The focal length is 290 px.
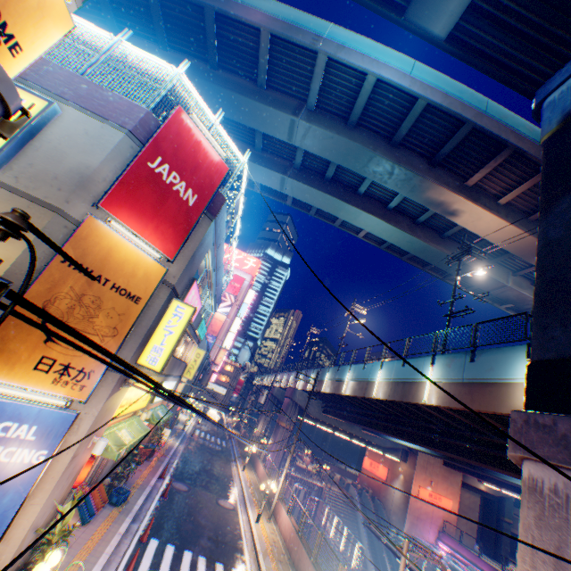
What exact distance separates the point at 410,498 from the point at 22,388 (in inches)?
1615

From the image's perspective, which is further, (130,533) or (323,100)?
(323,100)

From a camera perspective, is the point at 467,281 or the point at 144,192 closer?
the point at 144,192

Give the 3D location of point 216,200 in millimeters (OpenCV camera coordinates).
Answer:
(-2649, -3264, 10938)

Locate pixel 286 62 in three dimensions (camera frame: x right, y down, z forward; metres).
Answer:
(0.08, -13.74, 17.62)

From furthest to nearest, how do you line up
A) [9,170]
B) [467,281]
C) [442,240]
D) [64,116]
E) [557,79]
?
[467,281], [442,240], [557,79], [64,116], [9,170]

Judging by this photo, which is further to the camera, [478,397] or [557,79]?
[557,79]

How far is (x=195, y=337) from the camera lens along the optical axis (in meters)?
20.5

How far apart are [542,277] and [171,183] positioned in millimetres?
13319

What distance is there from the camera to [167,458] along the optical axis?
21859 millimetres

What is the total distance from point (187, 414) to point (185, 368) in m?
28.1

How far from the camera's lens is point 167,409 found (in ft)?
68.9

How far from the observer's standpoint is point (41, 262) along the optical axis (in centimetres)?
697

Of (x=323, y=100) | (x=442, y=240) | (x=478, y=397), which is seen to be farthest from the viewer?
(x=442, y=240)

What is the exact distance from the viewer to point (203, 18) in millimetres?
17156

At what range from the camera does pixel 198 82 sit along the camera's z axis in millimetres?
19078

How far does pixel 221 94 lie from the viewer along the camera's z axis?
63.0ft

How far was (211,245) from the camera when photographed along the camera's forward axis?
12344 millimetres

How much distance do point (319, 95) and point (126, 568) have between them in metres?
25.0

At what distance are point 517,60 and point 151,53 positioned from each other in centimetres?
2179

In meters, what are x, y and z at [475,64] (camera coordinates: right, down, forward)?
(10.03, -11.63, 15.03)

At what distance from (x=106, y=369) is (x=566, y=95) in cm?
2169

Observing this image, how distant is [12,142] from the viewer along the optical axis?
7121mm
